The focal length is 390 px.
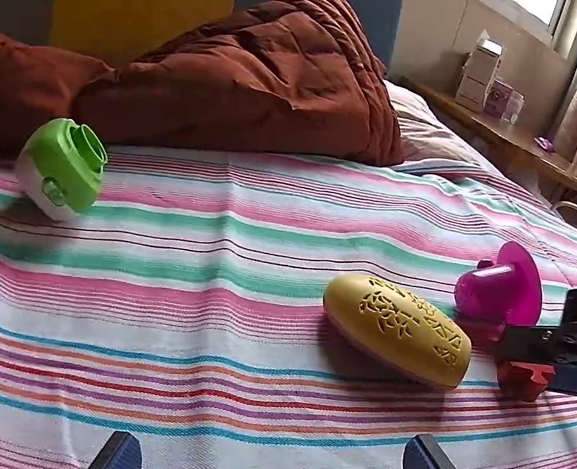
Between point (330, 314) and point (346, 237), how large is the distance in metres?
0.088

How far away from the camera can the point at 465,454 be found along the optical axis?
0.134 meters

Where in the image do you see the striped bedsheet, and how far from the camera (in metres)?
(211,281), 0.181 metres

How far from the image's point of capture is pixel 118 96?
265 mm

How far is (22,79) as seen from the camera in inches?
9.06

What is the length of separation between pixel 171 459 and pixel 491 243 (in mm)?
301

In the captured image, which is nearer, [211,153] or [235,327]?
[235,327]

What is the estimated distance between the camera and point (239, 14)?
488 millimetres

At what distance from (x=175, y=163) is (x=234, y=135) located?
0.182 ft

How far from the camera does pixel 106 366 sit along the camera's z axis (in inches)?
5.07

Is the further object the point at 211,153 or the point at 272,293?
the point at 211,153

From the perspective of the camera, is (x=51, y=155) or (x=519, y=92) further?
(x=519, y=92)

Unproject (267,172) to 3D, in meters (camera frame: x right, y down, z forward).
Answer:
(-0.016, -0.048, 0.299)

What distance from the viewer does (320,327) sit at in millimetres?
175

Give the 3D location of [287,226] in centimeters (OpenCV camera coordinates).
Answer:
(-0.1, -0.5, 24.1)

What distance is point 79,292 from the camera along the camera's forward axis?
15.5 centimetres

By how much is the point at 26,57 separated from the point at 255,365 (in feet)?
0.942

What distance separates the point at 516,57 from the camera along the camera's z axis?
1187mm
